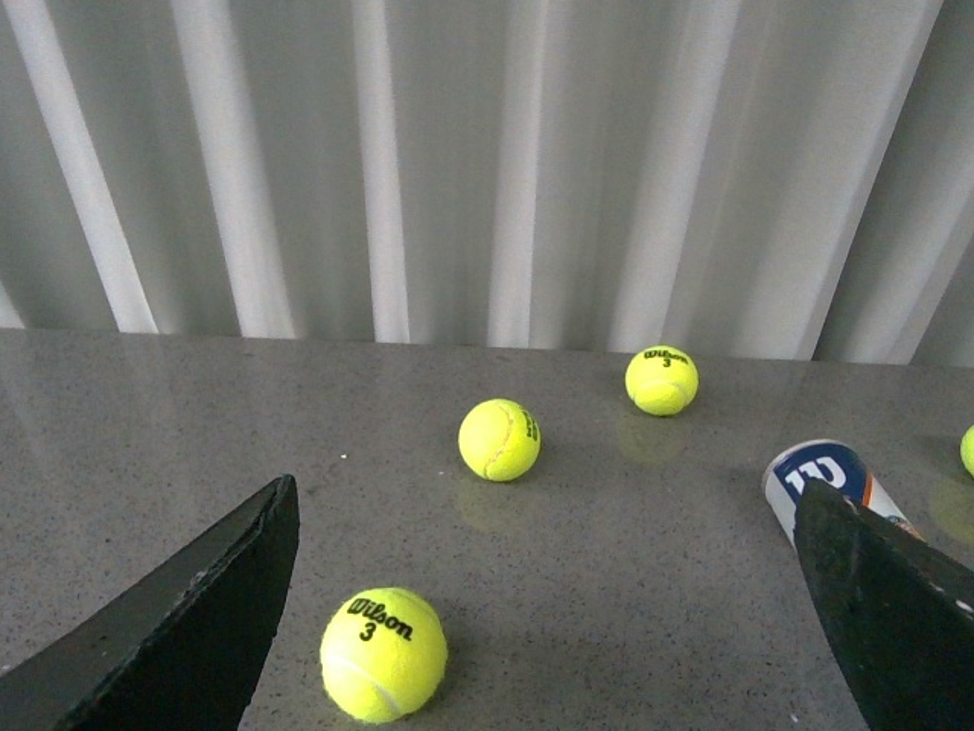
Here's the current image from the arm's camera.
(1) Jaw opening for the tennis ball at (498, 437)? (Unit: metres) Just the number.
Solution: 0.065
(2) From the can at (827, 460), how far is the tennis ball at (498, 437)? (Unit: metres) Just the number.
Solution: 0.228
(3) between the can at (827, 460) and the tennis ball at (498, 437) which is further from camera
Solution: tennis ball
